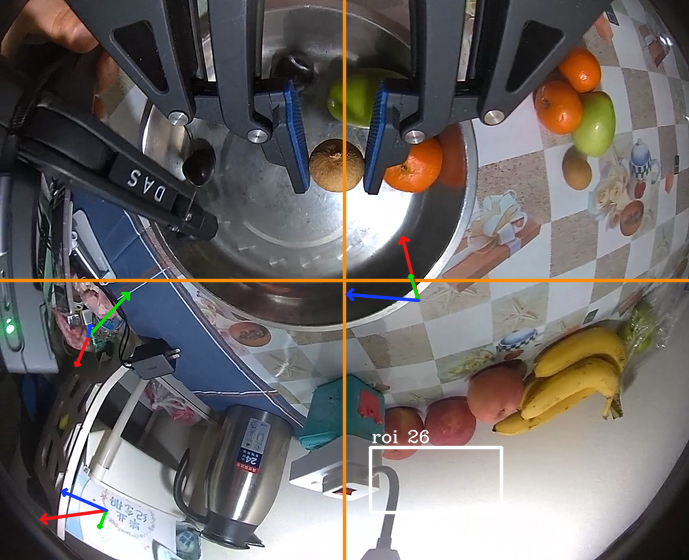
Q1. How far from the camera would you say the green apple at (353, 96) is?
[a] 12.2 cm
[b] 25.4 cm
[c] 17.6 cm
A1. [a] 12.2 cm

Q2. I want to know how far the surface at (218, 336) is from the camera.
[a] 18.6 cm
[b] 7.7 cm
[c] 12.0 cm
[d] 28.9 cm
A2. [d] 28.9 cm

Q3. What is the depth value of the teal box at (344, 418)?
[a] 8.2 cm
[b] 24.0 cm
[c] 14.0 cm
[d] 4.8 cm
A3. [b] 24.0 cm

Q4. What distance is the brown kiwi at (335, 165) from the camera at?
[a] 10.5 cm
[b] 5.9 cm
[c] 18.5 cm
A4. [a] 10.5 cm

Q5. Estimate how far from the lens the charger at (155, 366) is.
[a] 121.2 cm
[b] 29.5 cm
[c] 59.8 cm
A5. [b] 29.5 cm

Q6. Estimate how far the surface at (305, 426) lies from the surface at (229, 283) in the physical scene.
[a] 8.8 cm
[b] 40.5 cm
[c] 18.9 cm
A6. [c] 18.9 cm

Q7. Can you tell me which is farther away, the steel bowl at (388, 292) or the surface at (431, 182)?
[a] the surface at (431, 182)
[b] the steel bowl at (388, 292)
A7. [b] the steel bowl at (388, 292)

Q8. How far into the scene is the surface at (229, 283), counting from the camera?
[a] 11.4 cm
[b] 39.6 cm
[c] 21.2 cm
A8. [c] 21.2 cm

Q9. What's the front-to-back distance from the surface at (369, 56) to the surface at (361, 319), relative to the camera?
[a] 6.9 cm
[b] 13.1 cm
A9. [a] 6.9 cm

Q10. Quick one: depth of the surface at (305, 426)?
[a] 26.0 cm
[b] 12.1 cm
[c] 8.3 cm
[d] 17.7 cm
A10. [a] 26.0 cm

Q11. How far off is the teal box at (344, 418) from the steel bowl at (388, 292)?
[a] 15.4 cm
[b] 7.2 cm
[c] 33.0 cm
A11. [a] 15.4 cm

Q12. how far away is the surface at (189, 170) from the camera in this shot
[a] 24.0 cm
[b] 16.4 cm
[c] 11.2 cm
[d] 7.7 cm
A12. [b] 16.4 cm

